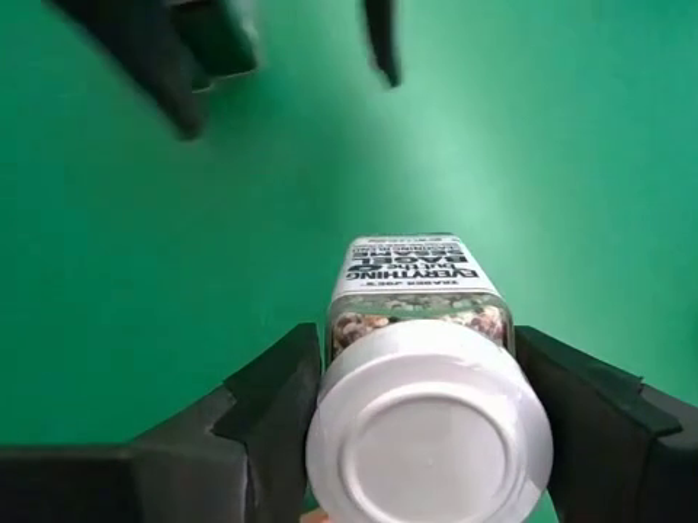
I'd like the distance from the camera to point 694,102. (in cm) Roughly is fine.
30cm
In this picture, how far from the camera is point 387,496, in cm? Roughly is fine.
8cm
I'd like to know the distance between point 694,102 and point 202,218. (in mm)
334mm
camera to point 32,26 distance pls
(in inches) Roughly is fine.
13in
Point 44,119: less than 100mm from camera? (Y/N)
N
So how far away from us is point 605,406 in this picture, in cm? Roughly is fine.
7cm
